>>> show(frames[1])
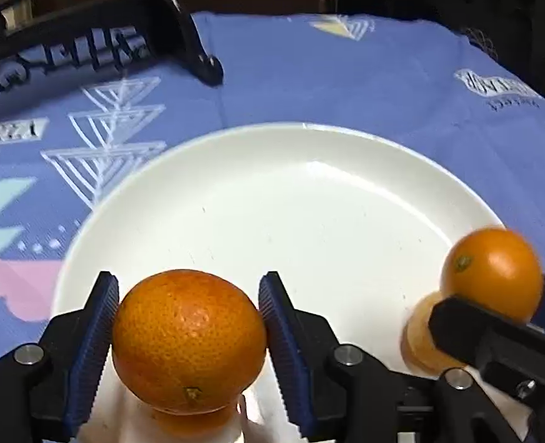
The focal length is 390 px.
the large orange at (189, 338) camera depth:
0.093 m
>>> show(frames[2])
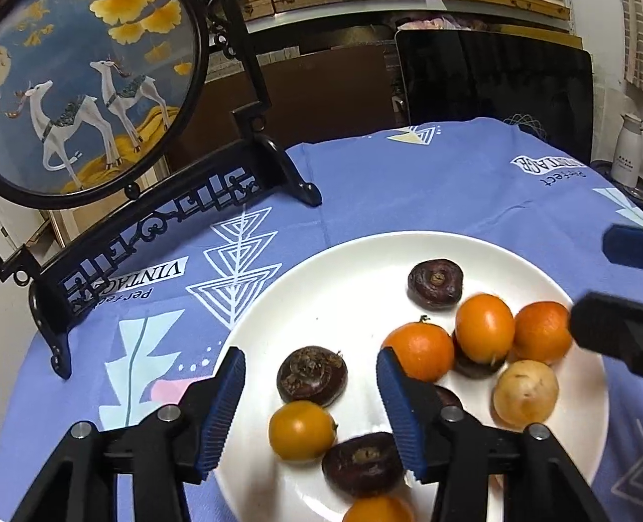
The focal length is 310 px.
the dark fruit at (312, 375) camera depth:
0.173 m
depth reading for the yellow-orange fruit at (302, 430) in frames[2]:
0.141 m
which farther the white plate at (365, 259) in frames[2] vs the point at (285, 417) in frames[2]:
The white plate at (365, 259) in frames[2]
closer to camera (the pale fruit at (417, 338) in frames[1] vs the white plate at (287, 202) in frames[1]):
The pale fruit
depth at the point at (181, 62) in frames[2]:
0.266 m
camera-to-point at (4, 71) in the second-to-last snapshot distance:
0.274 m
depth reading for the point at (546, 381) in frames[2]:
0.129 m
